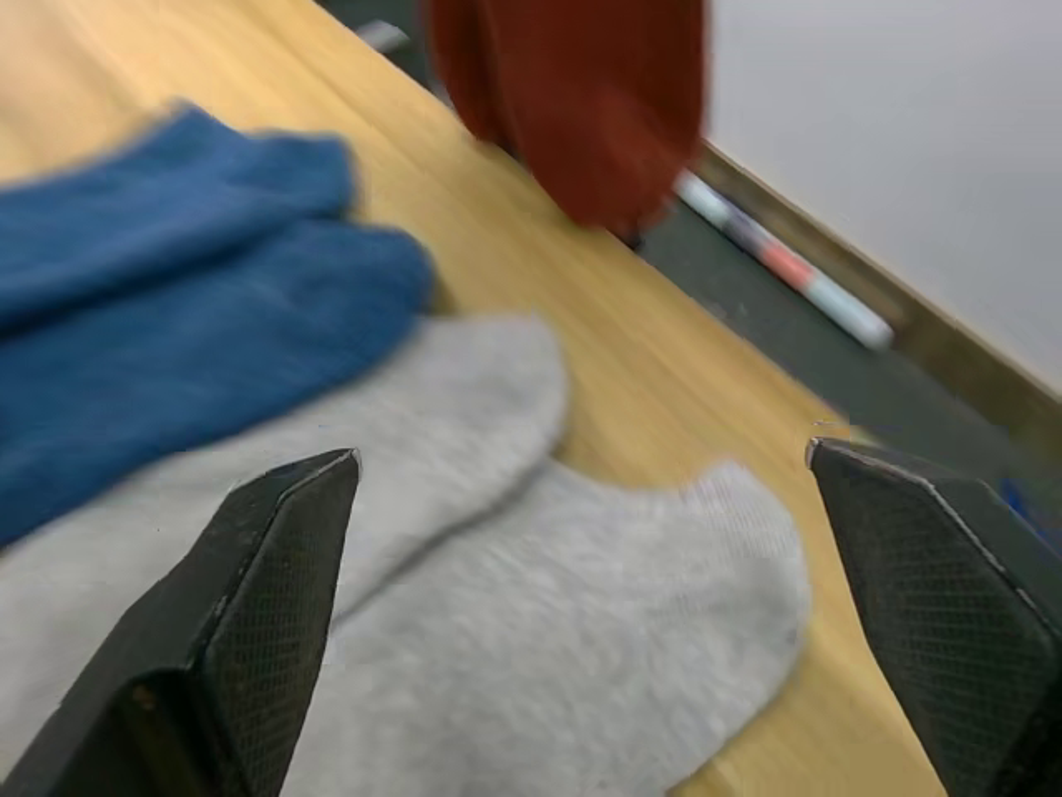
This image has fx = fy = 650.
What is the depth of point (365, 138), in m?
0.280
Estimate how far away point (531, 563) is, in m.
0.172
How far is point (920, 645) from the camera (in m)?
0.075
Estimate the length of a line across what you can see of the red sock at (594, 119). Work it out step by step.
True span ≈ 10.0 cm
Edge pixels: (462, 119), (702, 119)
Apparent span = 702 - 462 = 240 px
